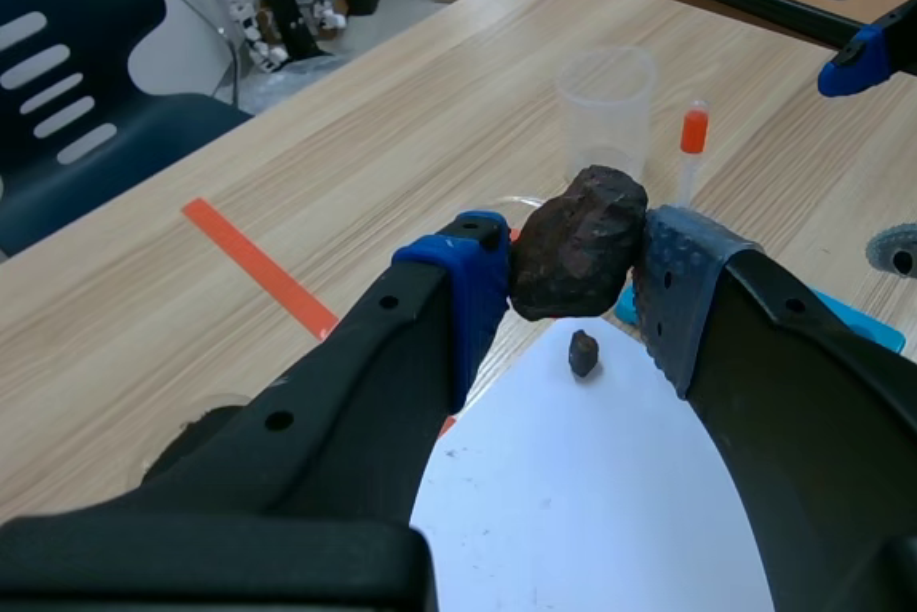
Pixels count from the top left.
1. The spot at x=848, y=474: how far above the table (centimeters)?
27.1 centimetres
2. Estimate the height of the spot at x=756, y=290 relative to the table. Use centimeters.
27.1 centimetres
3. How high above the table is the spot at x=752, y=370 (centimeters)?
26.2 centimetres
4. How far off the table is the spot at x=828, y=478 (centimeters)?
26.7 centimetres
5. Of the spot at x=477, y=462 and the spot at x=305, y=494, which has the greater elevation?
the spot at x=305, y=494
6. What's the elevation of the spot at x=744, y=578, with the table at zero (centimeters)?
0.0 centimetres
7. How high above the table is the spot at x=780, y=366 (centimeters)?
26.9 centimetres
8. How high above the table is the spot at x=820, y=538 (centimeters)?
25.9 centimetres
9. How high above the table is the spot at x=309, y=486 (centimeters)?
28.6 centimetres
